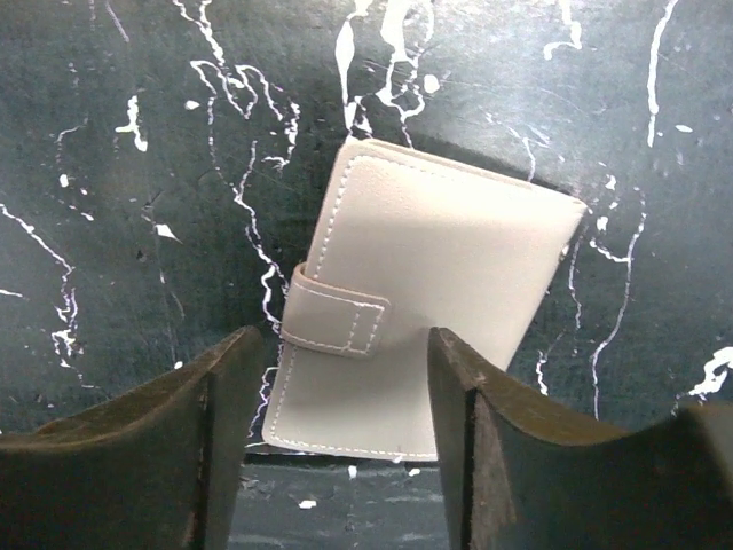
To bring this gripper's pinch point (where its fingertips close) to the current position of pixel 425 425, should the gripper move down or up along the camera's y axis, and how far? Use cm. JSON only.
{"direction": "down", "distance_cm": 3.6}

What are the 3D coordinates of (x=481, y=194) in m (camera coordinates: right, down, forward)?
(0.034, -0.024, 0.148)

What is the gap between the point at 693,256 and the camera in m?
0.170

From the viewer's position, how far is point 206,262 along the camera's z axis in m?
0.172

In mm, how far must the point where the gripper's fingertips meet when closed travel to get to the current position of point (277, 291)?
38

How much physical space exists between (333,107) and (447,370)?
8.6 centimetres

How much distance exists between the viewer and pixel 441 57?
145 millimetres

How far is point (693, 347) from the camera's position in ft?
0.605

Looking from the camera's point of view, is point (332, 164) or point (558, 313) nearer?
point (332, 164)

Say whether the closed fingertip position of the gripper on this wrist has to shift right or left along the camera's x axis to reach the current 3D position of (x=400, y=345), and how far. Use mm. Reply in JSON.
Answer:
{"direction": "right", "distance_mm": 19}

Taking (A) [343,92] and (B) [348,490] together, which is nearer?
(A) [343,92]

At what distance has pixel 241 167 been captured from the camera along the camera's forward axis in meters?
0.158

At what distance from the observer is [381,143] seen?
0.151 m

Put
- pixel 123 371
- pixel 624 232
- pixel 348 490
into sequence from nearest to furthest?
pixel 624 232 → pixel 123 371 → pixel 348 490

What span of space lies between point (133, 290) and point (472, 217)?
0.394ft

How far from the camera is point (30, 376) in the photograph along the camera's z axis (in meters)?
0.192

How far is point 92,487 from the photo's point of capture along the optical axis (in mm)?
57

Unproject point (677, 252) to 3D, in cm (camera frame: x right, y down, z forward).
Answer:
(10.7, -0.8, 16.9)

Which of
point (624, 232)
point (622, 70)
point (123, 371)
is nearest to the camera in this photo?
point (622, 70)

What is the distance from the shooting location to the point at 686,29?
5.57 inches

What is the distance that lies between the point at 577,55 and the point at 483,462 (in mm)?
121

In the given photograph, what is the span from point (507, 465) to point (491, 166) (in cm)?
10.9

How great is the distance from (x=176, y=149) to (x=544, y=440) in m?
0.139

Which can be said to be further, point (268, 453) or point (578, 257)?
point (268, 453)

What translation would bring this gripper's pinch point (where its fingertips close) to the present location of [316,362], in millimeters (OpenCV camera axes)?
(-9, 10, 17)

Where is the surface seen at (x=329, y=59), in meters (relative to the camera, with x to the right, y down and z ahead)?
(-0.011, -0.063, 0.145)
